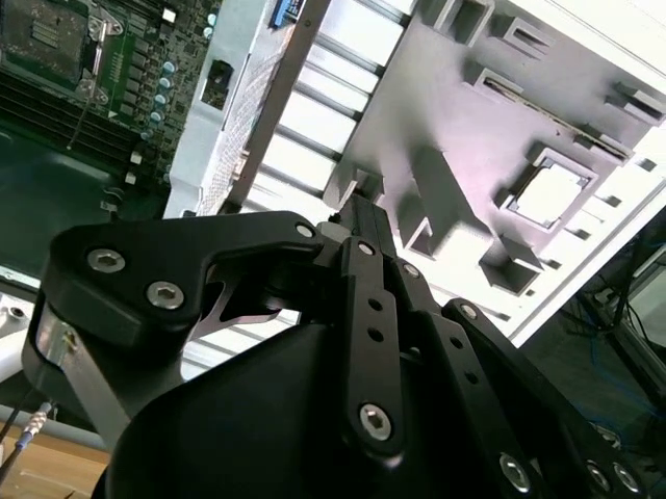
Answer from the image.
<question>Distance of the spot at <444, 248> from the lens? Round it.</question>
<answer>That's 0.24 m.</answer>
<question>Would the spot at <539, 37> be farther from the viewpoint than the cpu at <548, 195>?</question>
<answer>No.</answer>
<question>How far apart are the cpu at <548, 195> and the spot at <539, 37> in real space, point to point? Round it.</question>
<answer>roughly 0.13 m</answer>
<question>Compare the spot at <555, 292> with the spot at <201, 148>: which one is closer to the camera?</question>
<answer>The spot at <201, 148> is nearer.</answer>
